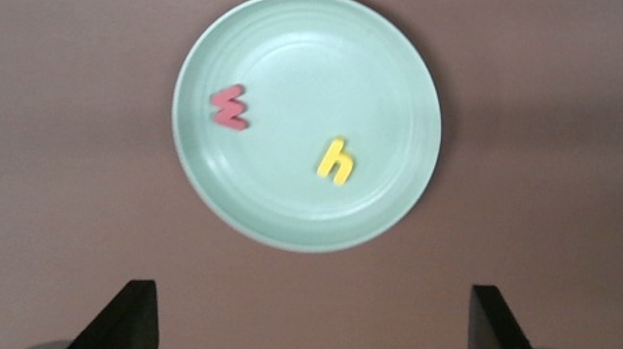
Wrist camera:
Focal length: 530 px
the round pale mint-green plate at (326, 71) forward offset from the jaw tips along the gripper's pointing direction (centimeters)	24.5
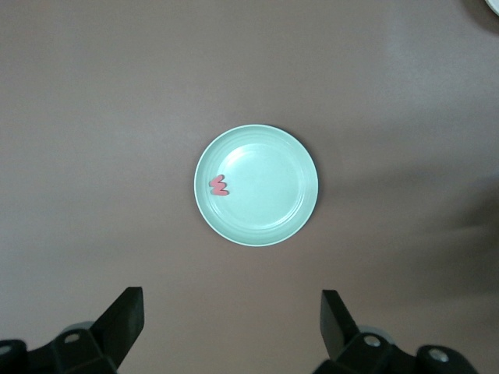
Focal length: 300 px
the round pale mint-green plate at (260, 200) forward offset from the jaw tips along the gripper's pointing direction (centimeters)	35.0
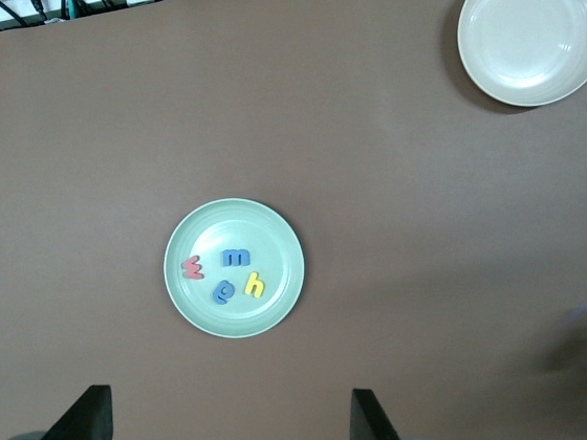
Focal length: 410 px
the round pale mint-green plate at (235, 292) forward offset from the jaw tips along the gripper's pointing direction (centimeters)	43.4
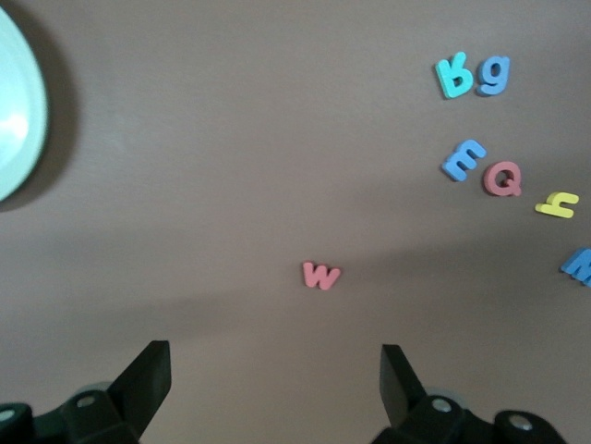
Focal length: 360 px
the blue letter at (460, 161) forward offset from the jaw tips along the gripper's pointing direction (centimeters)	18.1
